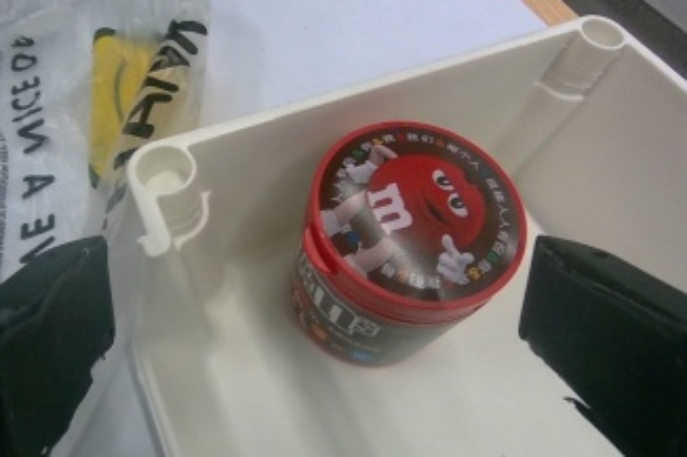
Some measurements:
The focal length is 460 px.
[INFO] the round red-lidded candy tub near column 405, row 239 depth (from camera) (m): 0.126
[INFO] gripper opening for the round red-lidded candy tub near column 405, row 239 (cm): 6.0
